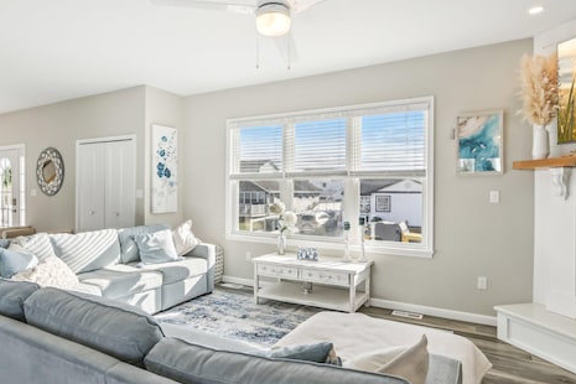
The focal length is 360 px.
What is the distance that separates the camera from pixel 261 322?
137 inches

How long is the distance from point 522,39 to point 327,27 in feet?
5.92

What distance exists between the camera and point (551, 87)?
121 inches

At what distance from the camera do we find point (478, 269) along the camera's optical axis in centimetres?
356

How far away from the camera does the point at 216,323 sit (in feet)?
11.3

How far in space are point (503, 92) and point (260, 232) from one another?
306cm

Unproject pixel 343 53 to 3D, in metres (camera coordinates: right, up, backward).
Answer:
(0.55, 1.39, -3.67)

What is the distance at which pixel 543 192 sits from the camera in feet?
10.7

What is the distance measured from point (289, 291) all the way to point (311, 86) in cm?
243

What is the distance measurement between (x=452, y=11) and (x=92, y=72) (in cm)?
382

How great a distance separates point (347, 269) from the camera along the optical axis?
3601mm

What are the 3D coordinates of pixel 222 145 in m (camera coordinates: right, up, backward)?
(-0.91, 0.64, -4.94)

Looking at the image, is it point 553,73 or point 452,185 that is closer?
point 553,73

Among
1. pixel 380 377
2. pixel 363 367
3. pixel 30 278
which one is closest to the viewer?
pixel 380 377

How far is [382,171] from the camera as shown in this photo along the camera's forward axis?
159 inches

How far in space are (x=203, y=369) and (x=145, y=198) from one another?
3.98 m

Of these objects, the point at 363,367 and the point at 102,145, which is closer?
the point at 363,367

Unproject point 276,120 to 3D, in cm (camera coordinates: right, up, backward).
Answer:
(-15, 90, -458)

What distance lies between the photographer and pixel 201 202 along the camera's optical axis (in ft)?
16.7

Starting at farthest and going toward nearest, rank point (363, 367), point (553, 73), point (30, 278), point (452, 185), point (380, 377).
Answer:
point (452, 185)
point (553, 73)
point (30, 278)
point (363, 367)
point (380, 377)

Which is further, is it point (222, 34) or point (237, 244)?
point (237, 244)

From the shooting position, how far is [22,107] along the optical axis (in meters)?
5.91

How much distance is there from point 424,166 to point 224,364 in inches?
130
